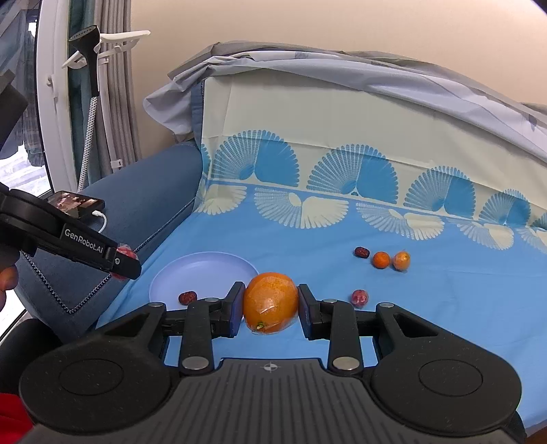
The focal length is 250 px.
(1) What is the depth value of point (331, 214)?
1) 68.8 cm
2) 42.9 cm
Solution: 1) 68.8 cm
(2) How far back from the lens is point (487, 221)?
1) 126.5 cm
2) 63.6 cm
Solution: 2) 63.6 cm
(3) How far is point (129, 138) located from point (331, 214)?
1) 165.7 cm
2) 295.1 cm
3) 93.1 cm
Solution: 3) 93.1 cm
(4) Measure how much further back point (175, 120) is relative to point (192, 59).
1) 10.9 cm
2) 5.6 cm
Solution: 1) 10.9 cm
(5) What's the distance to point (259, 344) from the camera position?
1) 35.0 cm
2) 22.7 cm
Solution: 1) 35.0 cm
